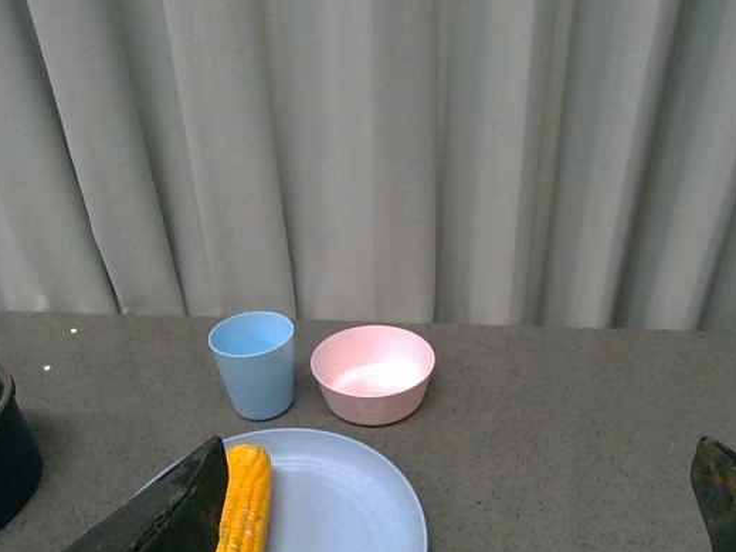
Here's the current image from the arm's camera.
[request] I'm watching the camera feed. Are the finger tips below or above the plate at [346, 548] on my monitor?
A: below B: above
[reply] B
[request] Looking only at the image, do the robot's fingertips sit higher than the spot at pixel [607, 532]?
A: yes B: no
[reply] A
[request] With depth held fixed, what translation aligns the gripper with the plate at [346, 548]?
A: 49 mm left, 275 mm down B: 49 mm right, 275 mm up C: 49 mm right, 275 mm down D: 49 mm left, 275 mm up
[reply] A
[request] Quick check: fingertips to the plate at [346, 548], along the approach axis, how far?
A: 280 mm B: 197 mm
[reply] B
